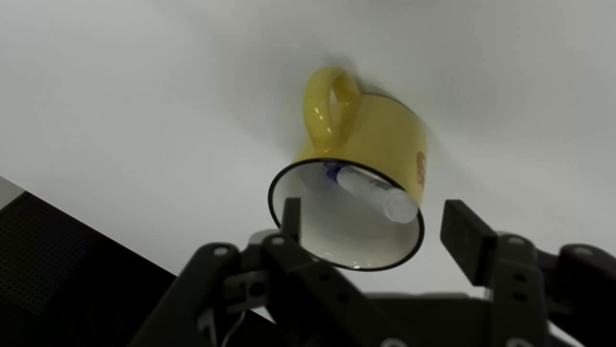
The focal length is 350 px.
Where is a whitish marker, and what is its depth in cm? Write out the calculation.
Location: (368, 189)
Opposite edges: (365, 201), (379, 179)
Span in pixels = √((379 - 365)² + (201 - 179)²) = 26 px
True span ≈ 1.5 cm
Distance = focal length × true span / span in pixels = 350 × 1.5 / 26 = 20.2 cm
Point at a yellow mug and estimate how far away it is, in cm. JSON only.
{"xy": [384, 130], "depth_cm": 21.1}
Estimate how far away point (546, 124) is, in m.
0.222
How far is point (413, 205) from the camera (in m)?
0.167
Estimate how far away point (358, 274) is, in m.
0.402
